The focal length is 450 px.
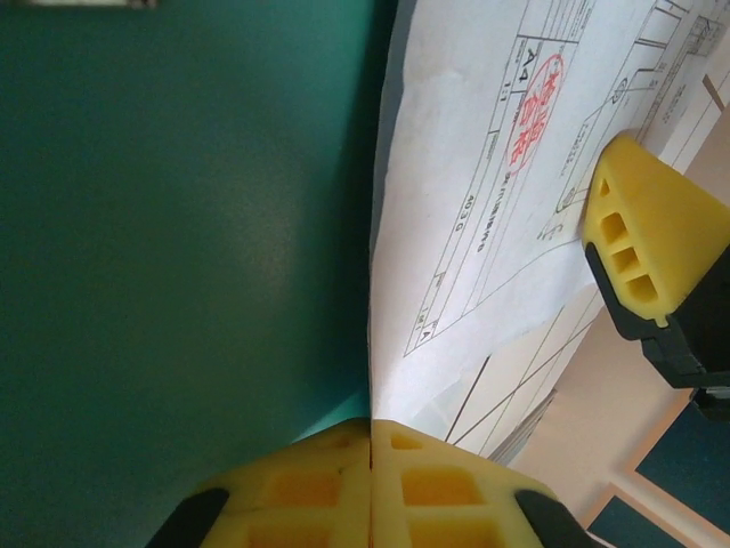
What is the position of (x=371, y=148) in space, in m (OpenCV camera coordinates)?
(0.001, -0.021, 0.074)

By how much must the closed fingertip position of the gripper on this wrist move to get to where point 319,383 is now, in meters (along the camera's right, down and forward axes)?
(-0.011, -0.012, 0.002)

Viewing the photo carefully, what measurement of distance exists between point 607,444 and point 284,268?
1.899 ft

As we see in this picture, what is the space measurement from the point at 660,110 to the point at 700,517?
19.51 inches

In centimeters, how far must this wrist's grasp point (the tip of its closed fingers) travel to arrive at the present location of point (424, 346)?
3.5

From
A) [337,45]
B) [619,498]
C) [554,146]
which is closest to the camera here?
[337,45]

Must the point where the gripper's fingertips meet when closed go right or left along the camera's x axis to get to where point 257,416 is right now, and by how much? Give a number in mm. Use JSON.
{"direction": "left", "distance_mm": 21}

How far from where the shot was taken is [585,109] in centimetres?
12.4

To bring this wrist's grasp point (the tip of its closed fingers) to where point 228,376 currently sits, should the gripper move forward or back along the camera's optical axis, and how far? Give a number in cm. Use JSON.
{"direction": "back", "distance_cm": 2.1}

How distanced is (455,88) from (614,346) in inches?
20.12

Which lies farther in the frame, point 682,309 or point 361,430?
point 682,309

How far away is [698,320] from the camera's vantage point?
0.148 m

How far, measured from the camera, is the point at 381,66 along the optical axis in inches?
2.62

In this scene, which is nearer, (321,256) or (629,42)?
(321,256)

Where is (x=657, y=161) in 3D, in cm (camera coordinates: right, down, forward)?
(10.5, -4.1, 15.9)

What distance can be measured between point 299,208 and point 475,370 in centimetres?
14.1

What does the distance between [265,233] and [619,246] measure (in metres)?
0.144

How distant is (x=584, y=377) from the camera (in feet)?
1.730

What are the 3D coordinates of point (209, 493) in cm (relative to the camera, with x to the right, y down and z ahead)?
(-2.2, 3.0, 6.3)

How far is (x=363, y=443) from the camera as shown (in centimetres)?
7.9

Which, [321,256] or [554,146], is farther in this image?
[554,146]

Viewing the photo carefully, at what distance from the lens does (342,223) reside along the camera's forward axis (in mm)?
76

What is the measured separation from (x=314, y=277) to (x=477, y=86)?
0.044 metres

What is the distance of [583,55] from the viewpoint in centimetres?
10.5

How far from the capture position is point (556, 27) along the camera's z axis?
0.088m

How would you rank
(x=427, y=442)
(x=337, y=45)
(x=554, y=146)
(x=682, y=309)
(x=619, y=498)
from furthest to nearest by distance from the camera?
(x=619, y=498) → (x=682, y=309) → (x=554, y=146) → (x=427, y=442) → (x=337, y=45)

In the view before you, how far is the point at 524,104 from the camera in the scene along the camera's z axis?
0.312ft
